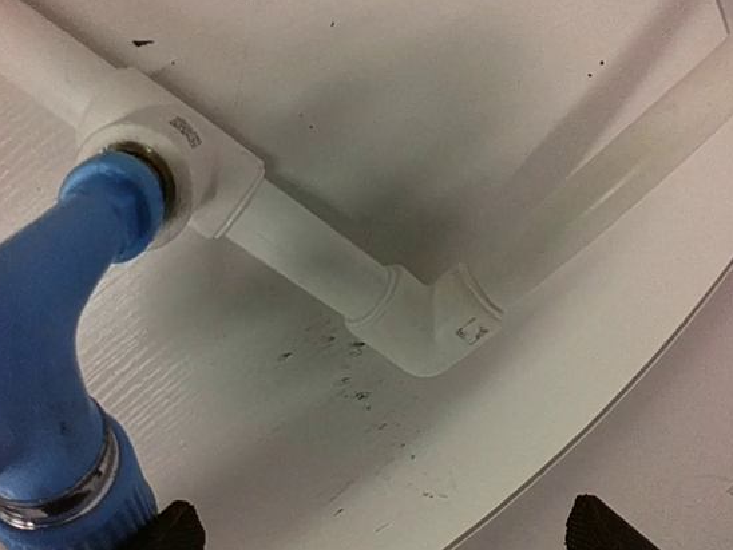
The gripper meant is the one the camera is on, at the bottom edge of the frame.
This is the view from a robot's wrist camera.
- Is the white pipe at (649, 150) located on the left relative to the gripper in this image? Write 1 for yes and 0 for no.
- 0
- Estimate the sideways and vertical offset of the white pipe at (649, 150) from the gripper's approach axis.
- Right: 3.8 in / up: 2.8 in
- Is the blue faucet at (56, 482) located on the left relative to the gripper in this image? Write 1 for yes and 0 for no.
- 1
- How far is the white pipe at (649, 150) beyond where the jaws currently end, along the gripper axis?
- Approx. 3.8 in
